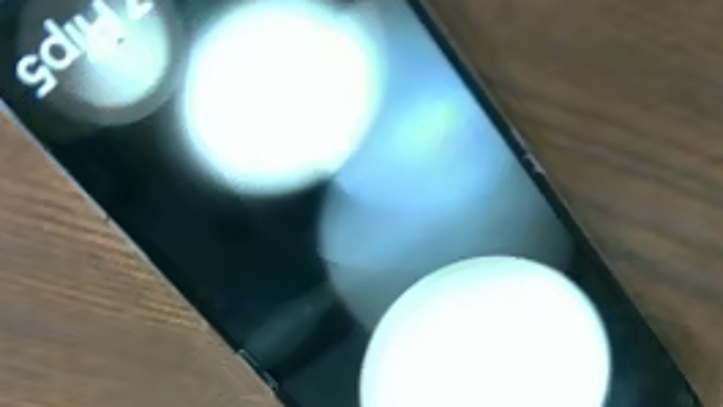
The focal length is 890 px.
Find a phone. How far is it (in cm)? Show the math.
Location: (222, 61)
Edge pixels: (211, 325), (487, 98)
Span in the image = sqrt((487 - 211)**2 + (325 - 98)**2) = 357 px
Real span ~ 7.1 cm
Distance from the camera = focal length * real span / span in the image = 890 * 7.1 / 357 = 17.7 cm
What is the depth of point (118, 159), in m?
0.162
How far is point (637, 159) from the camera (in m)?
0.195
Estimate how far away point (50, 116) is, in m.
0.157
